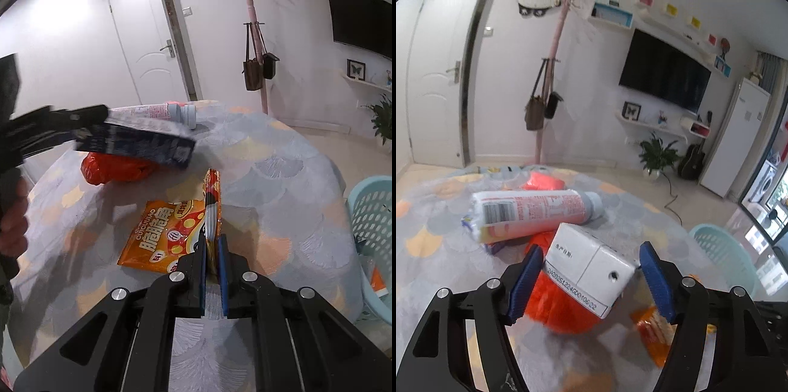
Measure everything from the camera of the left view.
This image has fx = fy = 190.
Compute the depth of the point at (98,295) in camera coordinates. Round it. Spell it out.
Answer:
thirteen centimetres
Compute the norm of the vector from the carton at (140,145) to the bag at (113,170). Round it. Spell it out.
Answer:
four centimetres
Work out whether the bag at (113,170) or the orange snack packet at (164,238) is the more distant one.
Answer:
the bag
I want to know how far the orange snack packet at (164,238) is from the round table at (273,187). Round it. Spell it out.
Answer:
eleven centimetres
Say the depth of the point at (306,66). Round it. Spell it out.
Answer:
one hundred eight centimetres
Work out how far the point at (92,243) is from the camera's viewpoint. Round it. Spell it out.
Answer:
seventeen centimetres
